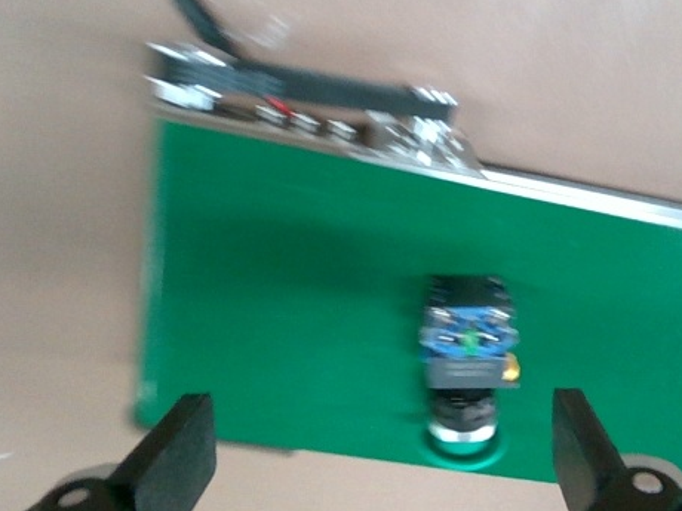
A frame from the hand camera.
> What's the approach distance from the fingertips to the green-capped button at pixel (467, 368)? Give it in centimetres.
8.3 centimetres
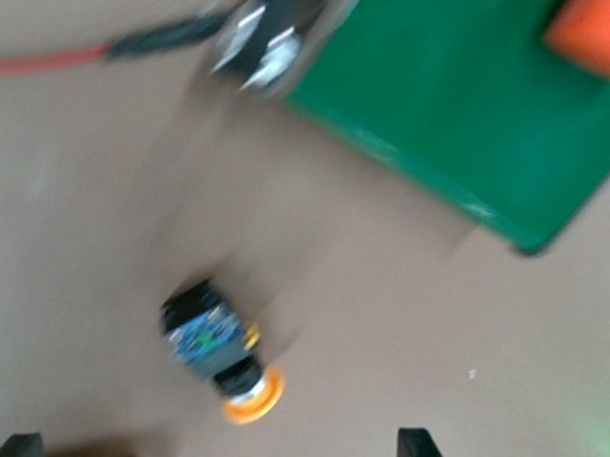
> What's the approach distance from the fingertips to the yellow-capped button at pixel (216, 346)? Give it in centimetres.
15.0 centimetres
